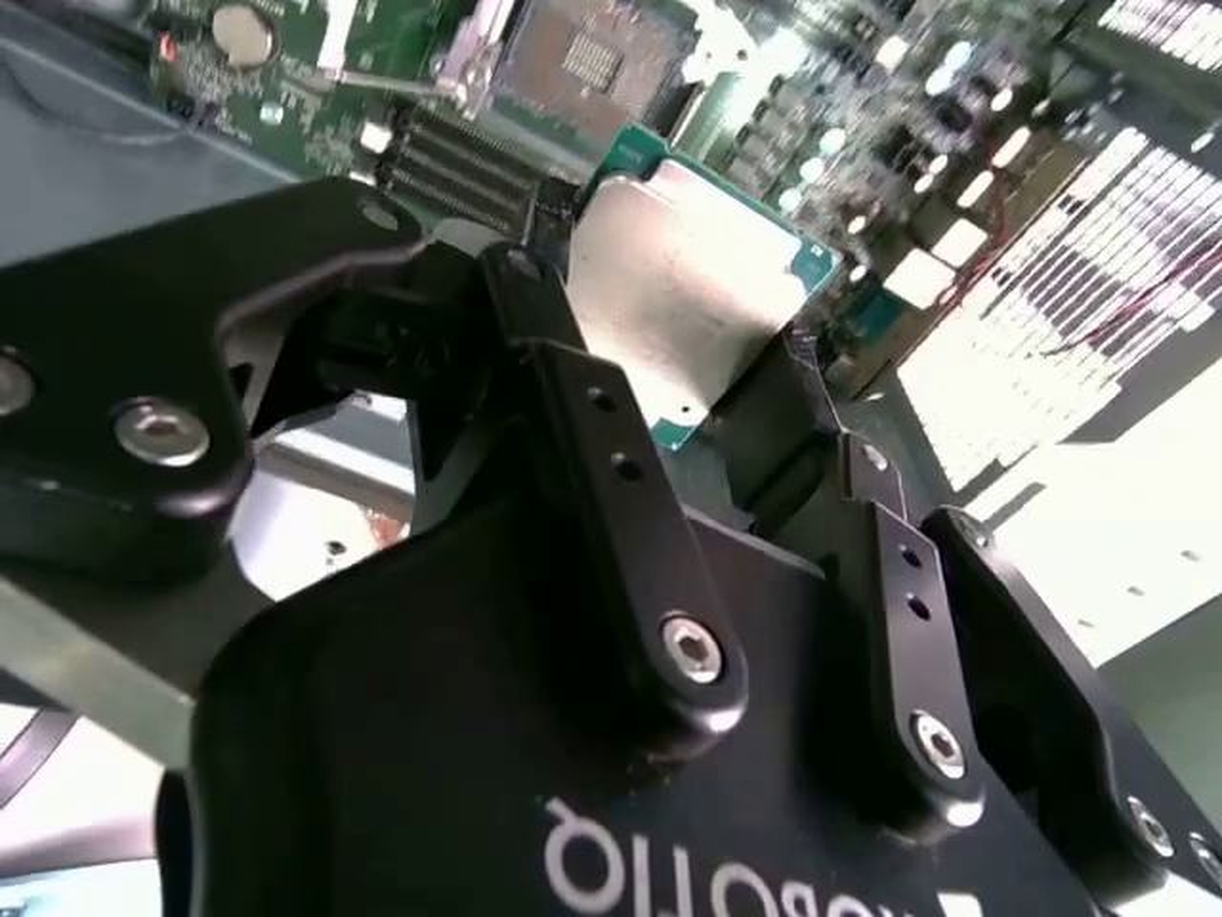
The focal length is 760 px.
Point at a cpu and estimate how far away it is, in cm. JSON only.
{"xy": [678, 289], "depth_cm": 14.7}
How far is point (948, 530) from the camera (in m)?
0.123
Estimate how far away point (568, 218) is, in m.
0.144
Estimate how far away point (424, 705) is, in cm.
6.2
